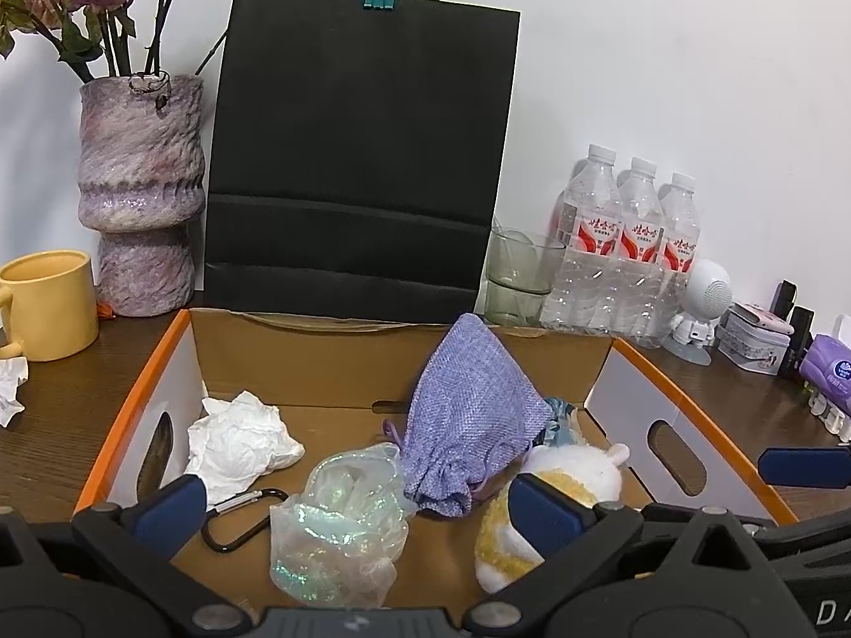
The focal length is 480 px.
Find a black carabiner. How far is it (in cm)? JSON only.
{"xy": [240, 521], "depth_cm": 23.8}
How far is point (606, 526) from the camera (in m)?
0.084
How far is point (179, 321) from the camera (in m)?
0.279
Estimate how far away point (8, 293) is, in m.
0.313
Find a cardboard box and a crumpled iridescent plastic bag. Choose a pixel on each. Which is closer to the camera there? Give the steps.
Cardboard box: pixel (642, 367), depth ≈ 31.0 cm
Crumpled iridescent plastic bag: pixel (339, 537), depth ≈ 17.7 cm
Comparison: 17.7 < 31.0
Answer: crumpled iridescent plastic bag
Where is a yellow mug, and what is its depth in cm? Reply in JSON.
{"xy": [43, 314], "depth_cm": 33.6}
